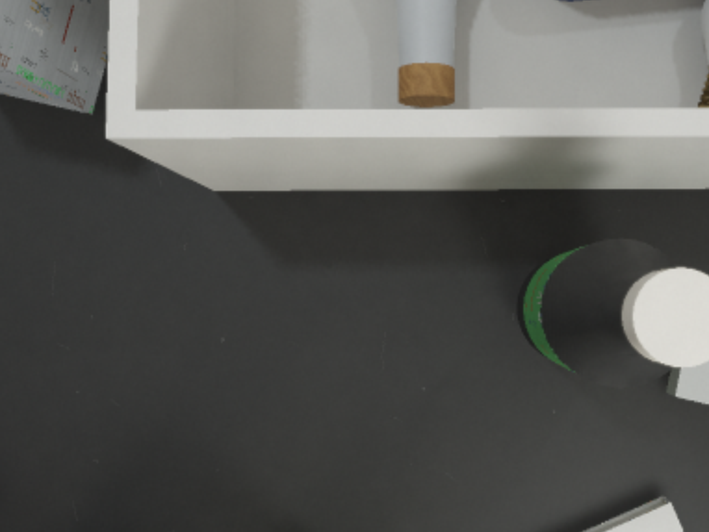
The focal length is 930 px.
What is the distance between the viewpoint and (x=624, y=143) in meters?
0.353

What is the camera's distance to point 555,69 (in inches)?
19.89

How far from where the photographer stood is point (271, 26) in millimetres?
520

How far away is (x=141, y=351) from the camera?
523 millimetres

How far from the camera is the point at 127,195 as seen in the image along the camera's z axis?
1.729ft
